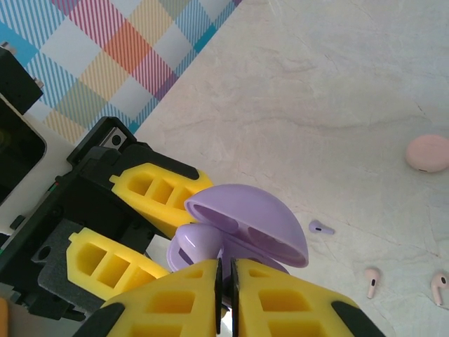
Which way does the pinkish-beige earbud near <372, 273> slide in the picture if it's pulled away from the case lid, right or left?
Right
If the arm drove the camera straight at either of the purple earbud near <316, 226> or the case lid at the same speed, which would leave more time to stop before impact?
The purple earbud
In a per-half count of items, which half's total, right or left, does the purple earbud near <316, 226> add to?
Right
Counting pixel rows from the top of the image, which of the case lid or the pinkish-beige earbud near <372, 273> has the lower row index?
The case lid
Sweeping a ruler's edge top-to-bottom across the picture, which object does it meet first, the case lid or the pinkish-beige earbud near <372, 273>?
The case lid
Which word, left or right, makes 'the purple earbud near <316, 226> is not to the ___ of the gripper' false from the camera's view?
Right
